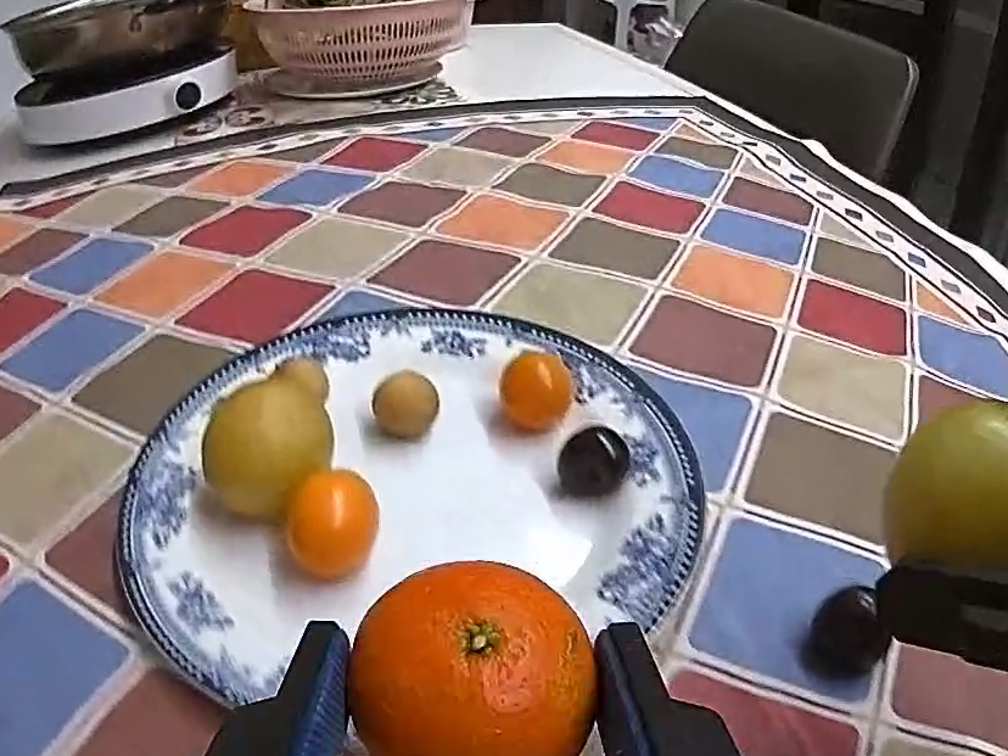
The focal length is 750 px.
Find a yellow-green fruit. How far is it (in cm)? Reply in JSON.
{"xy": [267, 443], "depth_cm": 24.8}
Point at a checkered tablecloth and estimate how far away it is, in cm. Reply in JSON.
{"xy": [723, 307], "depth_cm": 39.4}
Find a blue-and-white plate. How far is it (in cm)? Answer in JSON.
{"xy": [480, 514], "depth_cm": 27.5}
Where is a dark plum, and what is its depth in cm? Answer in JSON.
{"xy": [845, 630], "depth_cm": 21.5}
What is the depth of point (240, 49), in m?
0.757
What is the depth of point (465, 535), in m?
0.268
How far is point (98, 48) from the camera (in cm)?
58.0
